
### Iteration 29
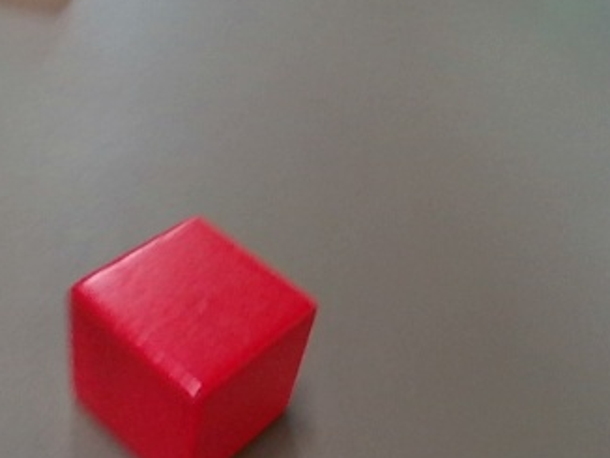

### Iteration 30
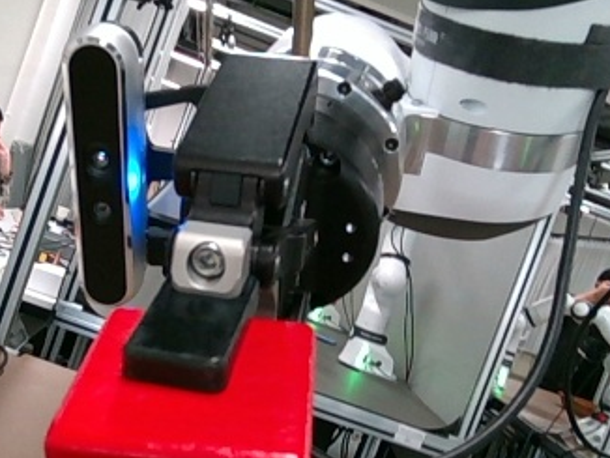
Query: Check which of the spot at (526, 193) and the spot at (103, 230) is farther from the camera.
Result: the spot at (526, 193)
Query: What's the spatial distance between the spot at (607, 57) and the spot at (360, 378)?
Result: approx. 2265 mm
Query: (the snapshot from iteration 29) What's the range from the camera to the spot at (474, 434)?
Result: approx. 237 mm
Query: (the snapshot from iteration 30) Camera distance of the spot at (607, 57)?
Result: approx. 362 mm
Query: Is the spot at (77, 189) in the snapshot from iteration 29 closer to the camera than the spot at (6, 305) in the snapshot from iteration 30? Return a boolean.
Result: true
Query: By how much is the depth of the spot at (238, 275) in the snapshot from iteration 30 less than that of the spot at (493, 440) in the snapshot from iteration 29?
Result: 70 mm
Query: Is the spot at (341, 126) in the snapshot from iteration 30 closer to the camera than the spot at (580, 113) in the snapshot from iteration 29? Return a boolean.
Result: true
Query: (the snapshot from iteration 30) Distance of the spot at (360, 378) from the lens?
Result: approx. 2544 mm
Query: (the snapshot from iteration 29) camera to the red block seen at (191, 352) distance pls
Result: approx. 176 mm
